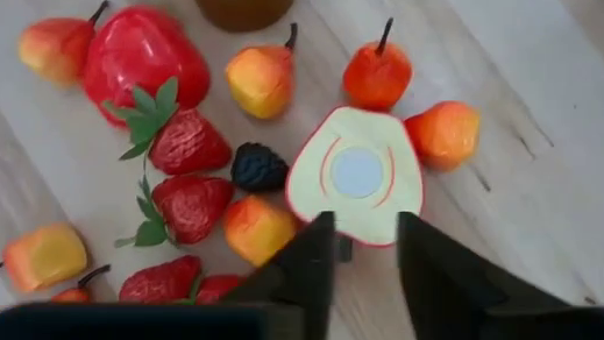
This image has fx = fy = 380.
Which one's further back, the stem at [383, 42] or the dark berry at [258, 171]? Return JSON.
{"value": "dark berry"}
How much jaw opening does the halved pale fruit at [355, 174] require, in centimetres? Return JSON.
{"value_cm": 5.3}
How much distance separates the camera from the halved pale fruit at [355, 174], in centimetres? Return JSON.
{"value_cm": 15.6}
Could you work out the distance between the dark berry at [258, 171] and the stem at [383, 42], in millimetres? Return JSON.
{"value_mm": 76}
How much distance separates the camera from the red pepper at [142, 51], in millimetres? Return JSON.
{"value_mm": 169}
